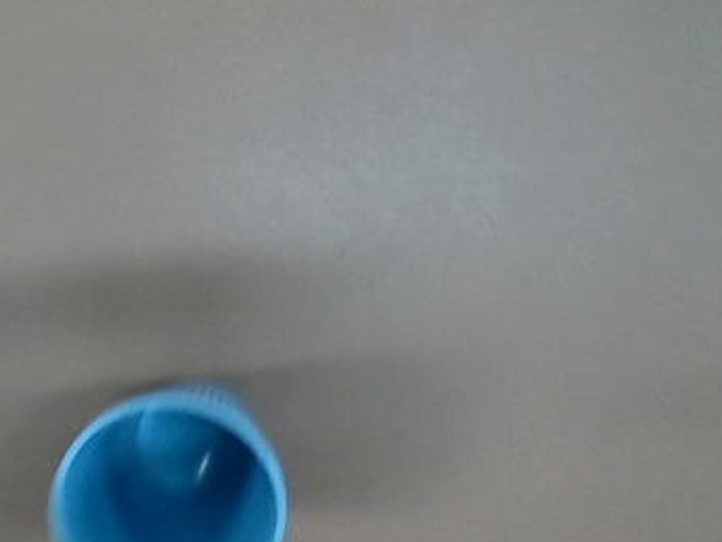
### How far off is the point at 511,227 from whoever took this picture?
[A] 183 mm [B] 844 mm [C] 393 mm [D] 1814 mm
C

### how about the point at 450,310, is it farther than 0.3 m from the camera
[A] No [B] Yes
B

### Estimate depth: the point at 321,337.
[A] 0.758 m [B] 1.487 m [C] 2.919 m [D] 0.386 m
D

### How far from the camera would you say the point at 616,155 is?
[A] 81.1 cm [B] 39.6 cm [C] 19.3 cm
B

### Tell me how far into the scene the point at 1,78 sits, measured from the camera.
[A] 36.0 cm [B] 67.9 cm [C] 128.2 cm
A

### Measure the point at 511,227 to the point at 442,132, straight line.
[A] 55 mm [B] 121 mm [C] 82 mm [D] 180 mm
A

